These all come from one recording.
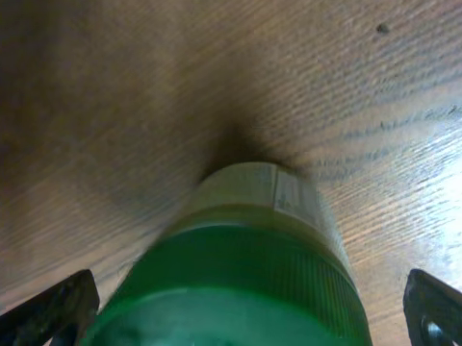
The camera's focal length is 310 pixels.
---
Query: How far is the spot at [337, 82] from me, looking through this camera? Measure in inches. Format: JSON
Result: {"answer_in": 5}
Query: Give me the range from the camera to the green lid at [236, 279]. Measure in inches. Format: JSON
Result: {"answer_in": 2}
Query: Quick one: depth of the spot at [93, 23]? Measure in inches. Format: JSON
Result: {"answer_in": 5}
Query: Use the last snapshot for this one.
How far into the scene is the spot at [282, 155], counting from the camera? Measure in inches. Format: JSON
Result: {"answer_in": 5}
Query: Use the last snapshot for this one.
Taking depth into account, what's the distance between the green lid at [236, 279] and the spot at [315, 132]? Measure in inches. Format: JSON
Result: {"answer_in": 3}
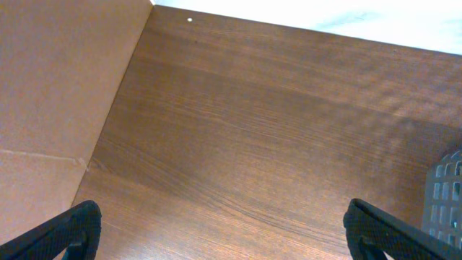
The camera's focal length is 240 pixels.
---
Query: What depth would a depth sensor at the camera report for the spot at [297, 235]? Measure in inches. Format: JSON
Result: {"answer_in": 17}
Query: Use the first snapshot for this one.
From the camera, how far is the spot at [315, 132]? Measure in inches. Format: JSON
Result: {"answer_in": 5}
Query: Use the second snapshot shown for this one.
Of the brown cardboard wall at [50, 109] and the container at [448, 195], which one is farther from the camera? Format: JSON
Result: {"answer": "brown cardboard wall"}
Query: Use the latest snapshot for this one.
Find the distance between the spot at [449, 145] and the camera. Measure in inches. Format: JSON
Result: {"answer_in": 17}
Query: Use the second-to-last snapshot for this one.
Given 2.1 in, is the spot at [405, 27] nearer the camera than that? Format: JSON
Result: {"answer": false}
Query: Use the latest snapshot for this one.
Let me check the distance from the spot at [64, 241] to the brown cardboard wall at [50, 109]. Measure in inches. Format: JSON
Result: {"answer_in": 17}
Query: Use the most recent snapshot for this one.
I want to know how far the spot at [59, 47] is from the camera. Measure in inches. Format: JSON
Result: {"answer_in": 15}
